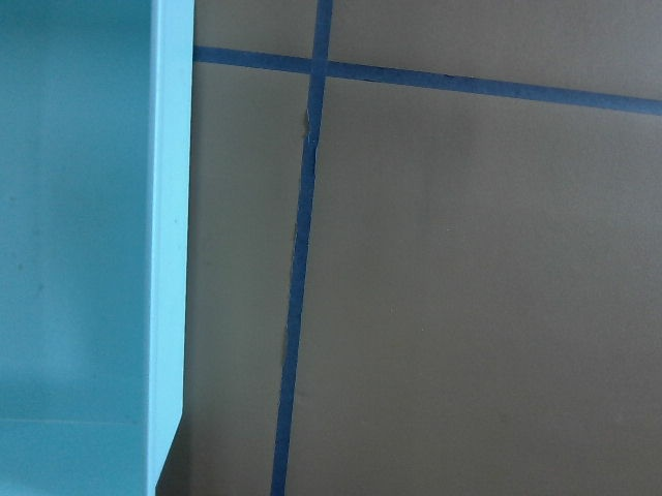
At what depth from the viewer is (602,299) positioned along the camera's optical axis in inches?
13.94

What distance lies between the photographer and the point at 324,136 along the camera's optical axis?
0.330 m

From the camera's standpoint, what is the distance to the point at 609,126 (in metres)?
0.342

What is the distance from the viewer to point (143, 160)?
1.052 feet

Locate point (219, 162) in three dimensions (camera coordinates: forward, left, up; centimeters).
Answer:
(32.7, 7.7, 5.7)

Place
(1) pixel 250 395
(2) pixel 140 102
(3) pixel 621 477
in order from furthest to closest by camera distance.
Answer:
(3) pixel 621 477
(1) pixel 250 395
(2) pixel 140 102

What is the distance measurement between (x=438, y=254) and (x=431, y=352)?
2.85 inches

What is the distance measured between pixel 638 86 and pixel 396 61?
0.576 ft

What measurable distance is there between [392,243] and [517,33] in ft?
0.556

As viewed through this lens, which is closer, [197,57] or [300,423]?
[197,57]

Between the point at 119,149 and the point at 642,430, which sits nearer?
the point at 119,149

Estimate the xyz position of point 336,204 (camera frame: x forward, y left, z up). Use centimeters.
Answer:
(33.5, -0.3, 3.0)

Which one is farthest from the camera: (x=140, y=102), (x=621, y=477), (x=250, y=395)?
(x=621, y=477)

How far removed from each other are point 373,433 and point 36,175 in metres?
0.295

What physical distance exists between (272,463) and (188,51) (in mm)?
290

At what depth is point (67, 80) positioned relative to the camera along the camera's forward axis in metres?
0.313

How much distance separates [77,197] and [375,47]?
226 mm

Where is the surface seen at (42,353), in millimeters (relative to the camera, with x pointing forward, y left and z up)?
(328, 199, -74)

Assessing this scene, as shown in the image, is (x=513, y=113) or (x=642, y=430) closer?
(x=513, y=113)

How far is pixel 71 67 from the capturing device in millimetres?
312

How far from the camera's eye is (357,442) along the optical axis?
0.352 m

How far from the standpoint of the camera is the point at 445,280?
345mm

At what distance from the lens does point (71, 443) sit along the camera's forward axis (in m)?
0.316
